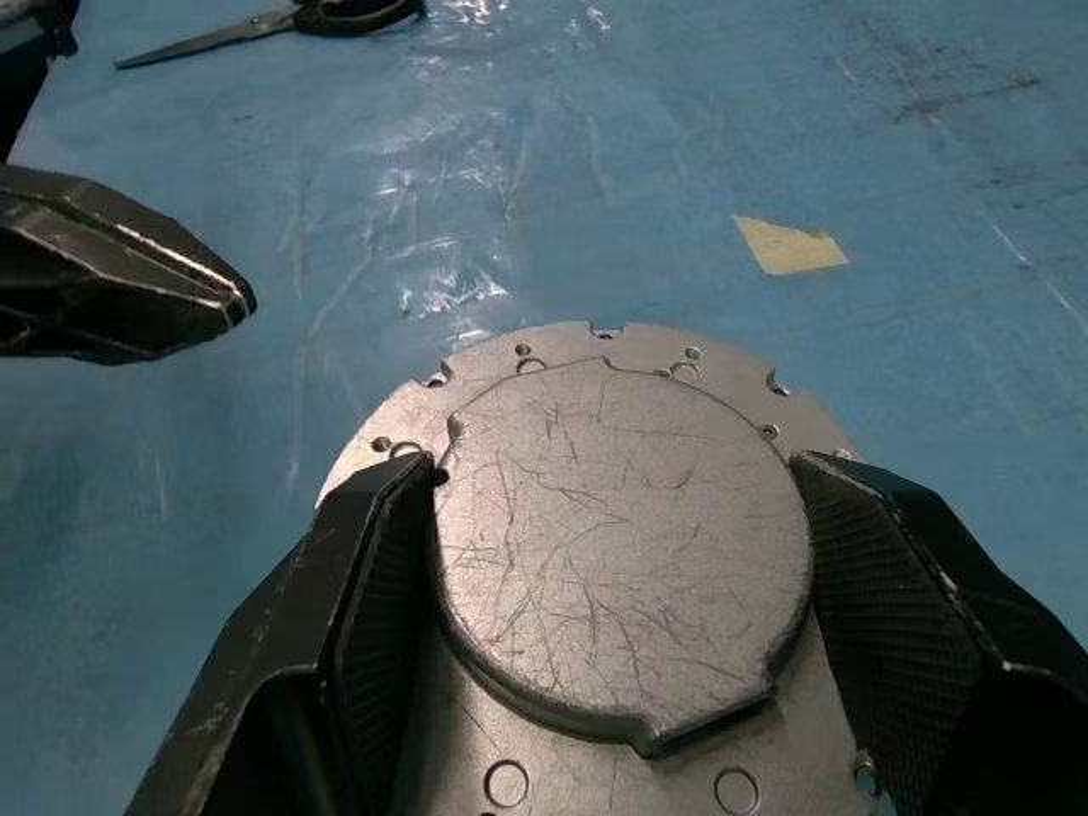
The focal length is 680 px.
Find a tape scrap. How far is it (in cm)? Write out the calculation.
Pixel: (789, 243)
Edges: (747, 243), (847, 263)
Apparent size = sqrt((847 - 747)^2 + (263 - 243)^2) = 102 px
Real size: about 2.9 cm
Depth = focal length * real size / apparent size = 680 * 2.9 / 102 = 19.3 cm
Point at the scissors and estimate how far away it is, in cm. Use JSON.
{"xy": [271, 26], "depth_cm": 31.4}
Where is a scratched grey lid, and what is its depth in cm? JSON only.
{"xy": [619, 544], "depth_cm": 9.0}
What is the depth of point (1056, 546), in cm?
14.1
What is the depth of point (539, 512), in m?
0.094
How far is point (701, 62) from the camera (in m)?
0.258
